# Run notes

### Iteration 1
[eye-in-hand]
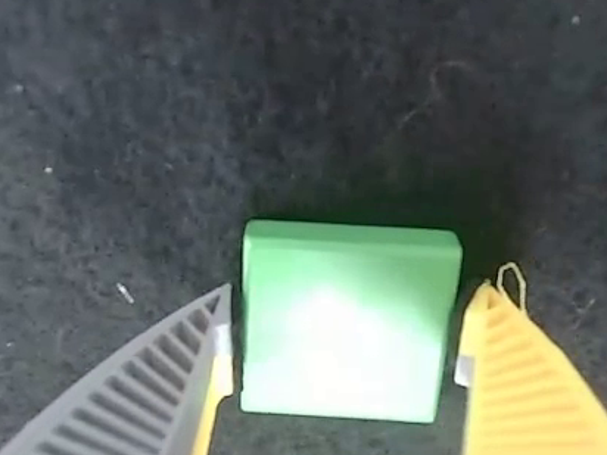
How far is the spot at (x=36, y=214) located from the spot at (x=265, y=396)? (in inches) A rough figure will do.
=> 2

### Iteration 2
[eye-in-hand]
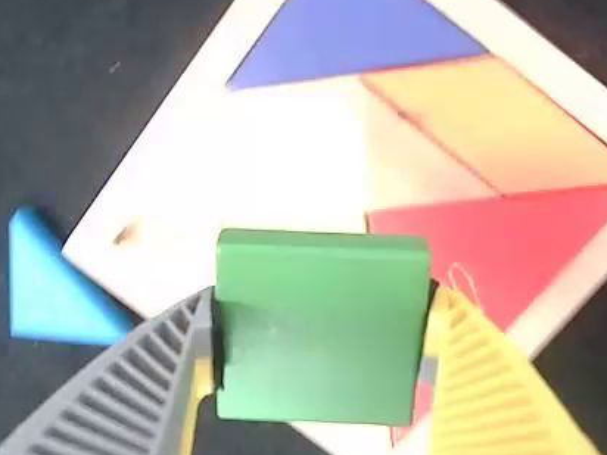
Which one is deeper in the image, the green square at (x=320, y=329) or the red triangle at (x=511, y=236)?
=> red triangle

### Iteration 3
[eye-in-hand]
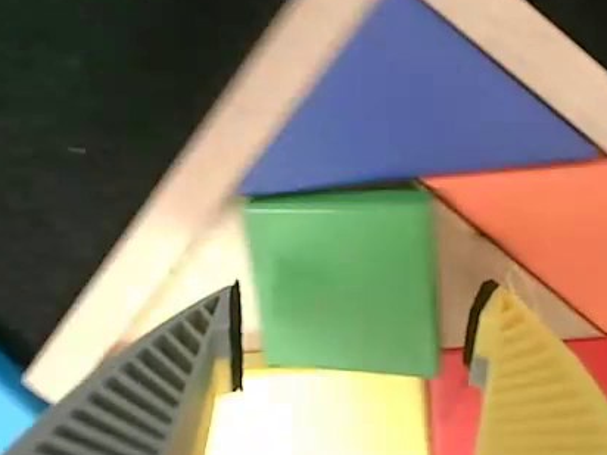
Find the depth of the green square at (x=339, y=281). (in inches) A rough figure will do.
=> 5
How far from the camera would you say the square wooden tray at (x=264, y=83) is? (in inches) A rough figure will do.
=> 5
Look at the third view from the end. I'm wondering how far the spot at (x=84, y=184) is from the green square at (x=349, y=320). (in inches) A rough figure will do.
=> 2
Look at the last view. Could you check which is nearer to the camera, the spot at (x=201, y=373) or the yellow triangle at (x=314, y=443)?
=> spot at (x=201, y=373)
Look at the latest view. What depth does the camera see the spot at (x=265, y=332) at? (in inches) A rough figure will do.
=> 5
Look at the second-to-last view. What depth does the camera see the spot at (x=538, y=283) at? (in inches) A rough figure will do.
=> 7
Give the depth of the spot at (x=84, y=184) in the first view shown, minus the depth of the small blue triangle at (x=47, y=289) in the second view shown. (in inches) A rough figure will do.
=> -3
